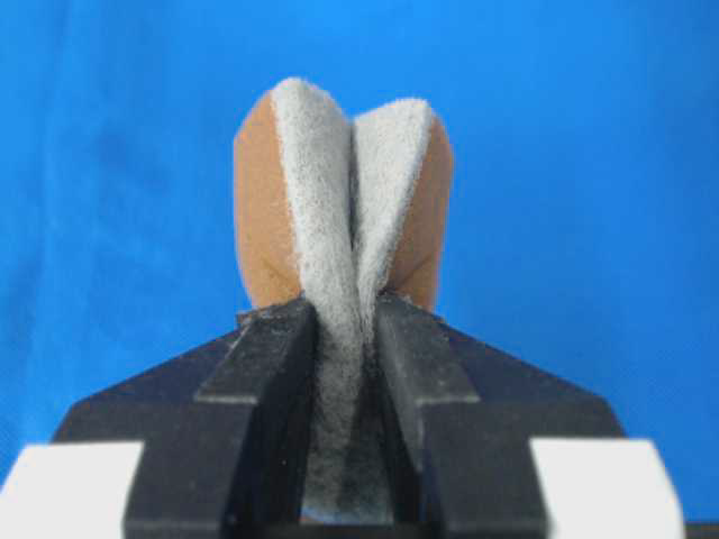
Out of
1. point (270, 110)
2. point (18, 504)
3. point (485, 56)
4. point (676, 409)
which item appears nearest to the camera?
point (18, 504)

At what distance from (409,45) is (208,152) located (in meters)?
0.098

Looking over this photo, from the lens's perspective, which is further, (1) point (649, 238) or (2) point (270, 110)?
(1) point (649, 238)

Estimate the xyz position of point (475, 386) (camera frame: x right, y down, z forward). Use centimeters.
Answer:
(1.4, 1.3, 8.7)

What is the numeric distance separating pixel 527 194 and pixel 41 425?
19.5cm

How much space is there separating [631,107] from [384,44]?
4.20 inches

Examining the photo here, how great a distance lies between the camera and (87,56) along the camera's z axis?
307 millimetres

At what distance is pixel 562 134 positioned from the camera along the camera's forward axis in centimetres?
29.7

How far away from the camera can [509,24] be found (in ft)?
1.047

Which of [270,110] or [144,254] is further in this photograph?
[144,254]

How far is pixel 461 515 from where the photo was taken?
0.064 meters

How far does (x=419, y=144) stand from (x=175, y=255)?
0.140 m

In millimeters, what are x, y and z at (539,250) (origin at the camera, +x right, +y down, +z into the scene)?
(69, -11, 274)

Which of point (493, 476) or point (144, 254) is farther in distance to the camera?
point (144, 254)

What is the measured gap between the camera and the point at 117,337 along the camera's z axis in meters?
0.258

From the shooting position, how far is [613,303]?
0.267m

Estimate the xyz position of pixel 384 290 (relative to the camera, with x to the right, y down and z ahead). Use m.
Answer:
(0.006, 0.002, 0.154)

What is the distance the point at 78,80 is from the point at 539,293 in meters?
0.205

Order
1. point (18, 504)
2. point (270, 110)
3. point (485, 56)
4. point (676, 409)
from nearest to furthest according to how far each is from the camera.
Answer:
point (18, 504)
point (270, 110)
point (676, 409)
point (485, 56)

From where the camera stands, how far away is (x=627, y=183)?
0.288 m

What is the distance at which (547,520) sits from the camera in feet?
0.209

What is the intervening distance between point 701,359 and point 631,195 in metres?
0.068

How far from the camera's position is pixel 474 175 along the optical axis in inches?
11.32
